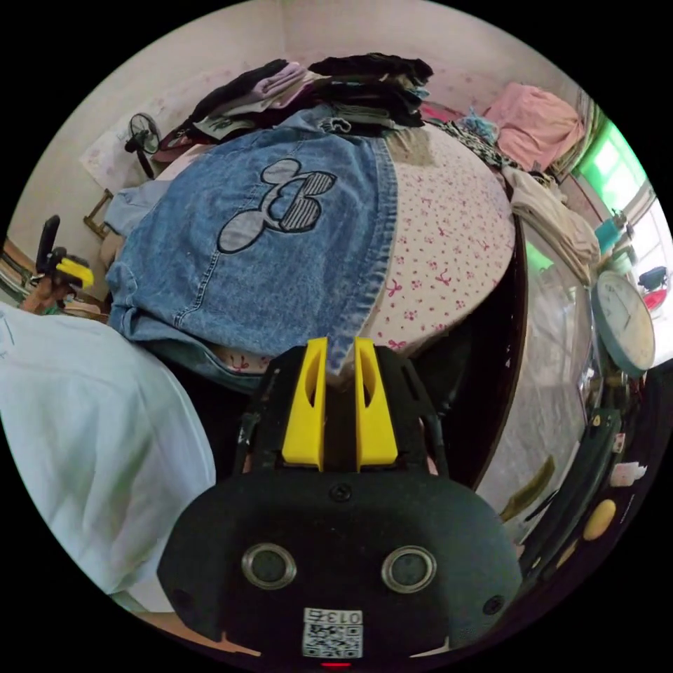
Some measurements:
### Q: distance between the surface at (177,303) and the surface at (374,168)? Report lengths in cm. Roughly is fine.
Measured point to point, the surface at (177,303) and the surface at (374,168) are 52 centimeters apart.

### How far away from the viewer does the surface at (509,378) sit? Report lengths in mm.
From the lens, the surface at (509,378) is about 256 millimeters away.

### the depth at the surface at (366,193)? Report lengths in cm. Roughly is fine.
From the viewpoint of this photo, the surface at (366,193) is 33 centimeters away.

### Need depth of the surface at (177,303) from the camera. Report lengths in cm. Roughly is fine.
The z-distance from the camera to the surface at (177,303) is 28 centimeters.

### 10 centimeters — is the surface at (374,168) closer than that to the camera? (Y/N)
N

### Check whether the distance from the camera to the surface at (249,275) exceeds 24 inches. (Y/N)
N

